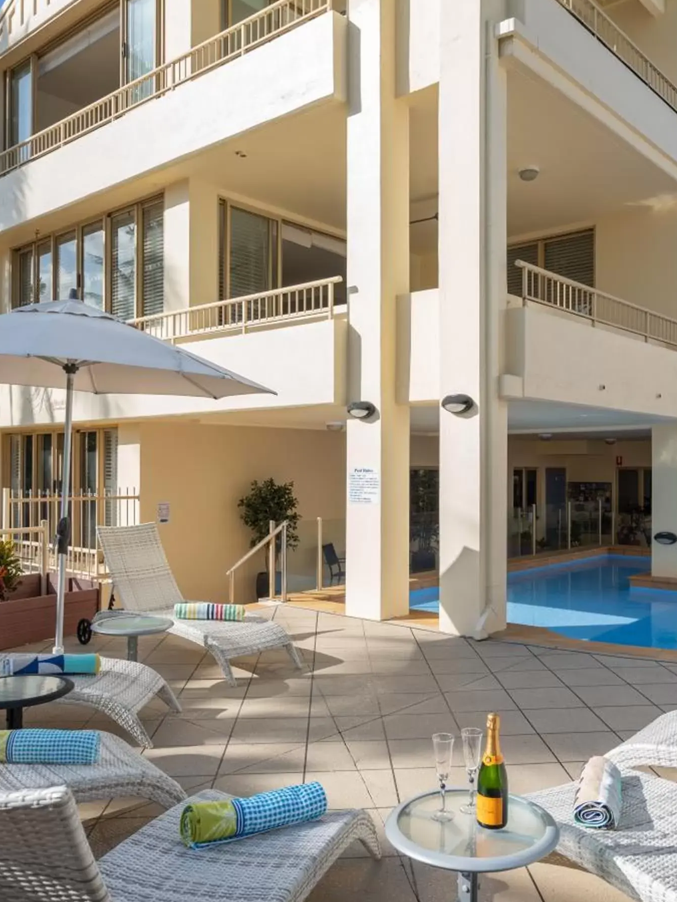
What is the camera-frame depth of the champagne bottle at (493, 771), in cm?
266.2
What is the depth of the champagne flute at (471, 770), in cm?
280.3
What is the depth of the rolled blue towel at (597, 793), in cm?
301.8
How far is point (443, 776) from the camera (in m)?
2.787
